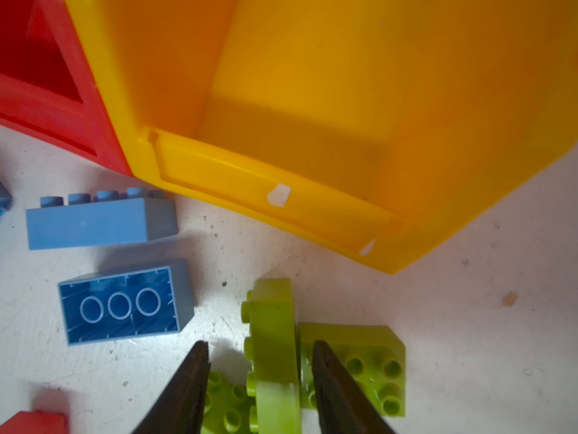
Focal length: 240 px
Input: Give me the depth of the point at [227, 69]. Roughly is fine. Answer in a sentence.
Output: Measured from the camera, the point at [227, 69] is 128 millimetres away.
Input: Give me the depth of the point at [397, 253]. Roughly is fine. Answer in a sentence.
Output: Measured from the camera, the point at [397, 253] is 97 millimetres away.
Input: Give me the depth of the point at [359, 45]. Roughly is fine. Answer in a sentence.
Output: Measured from the camera, the point at [359, 45] is 130 millimetres away.
